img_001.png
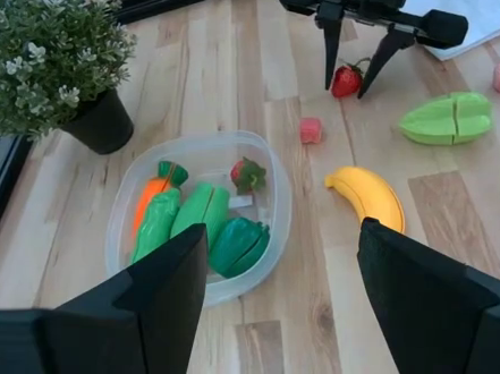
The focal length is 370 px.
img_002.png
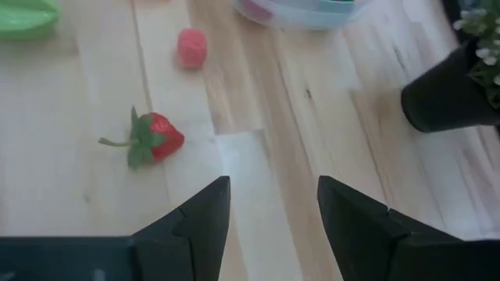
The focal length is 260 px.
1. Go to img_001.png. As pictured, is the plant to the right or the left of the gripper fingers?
Left.
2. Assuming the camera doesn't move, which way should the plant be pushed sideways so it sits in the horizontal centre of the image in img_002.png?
Left.
